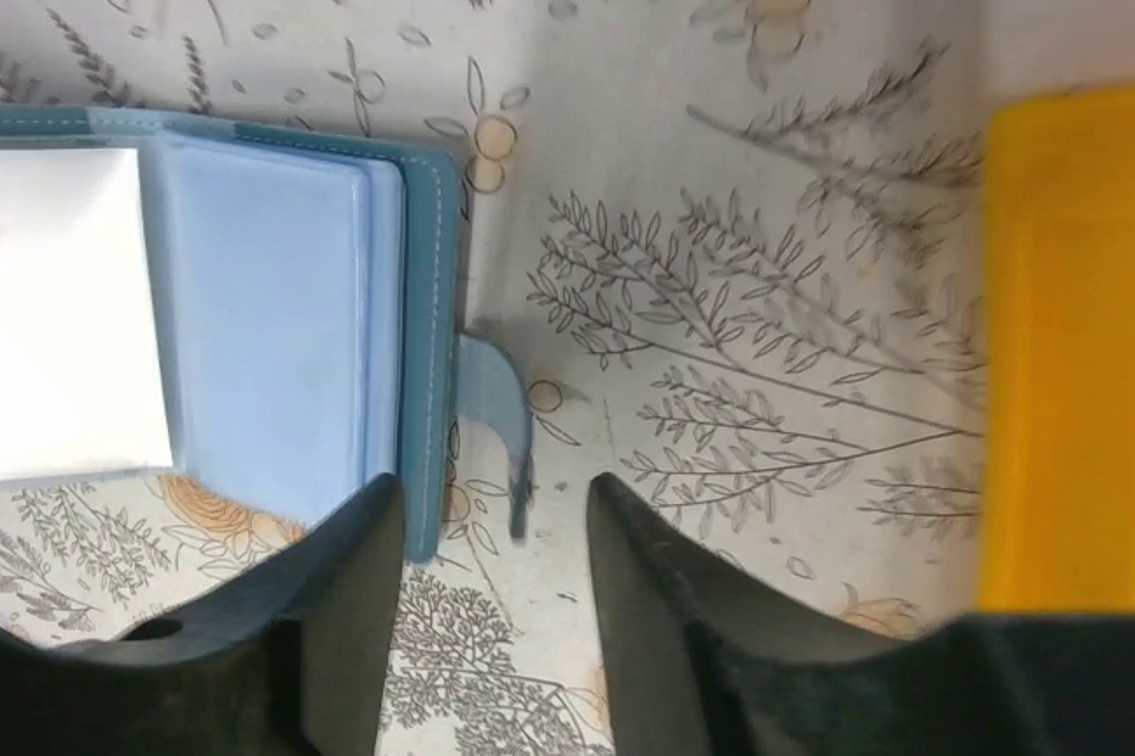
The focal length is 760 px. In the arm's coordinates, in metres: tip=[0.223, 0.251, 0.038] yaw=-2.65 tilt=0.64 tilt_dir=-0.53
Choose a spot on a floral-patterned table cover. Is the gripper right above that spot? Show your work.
Floral-patterned table cover: at (710, 125)
Going straight down, the gripper lands at: (550, 427)
Error right in the picture ≈ 0.032 m
Error up in the picture ≈ 0.068 m
Picture right, in the arm's axes = (cos(yaw), sin(yaw)) = (cos(-2.65), sin(-2.65)) = (-0.882, -0.472)
Picture up, in the arm's axes = (-sin(yaw), cos(yaw)) = (0.472, -0.882)
Move = error right × picture right + error up × picture up = 0.032 × (-0.882, -0.472) + 0.068 × (0.472, -0.882) = (0.004, -0.075) m
Goal = tip + move = (0.223, 0.251) + (0.004, -0.075) = (0.227, 0.176) m
Length of the move = √(0.004² + (-0.075)²) = 0.075 m
Lined up (within 0.02 m)? 0.075 ≥ 0.02, so no
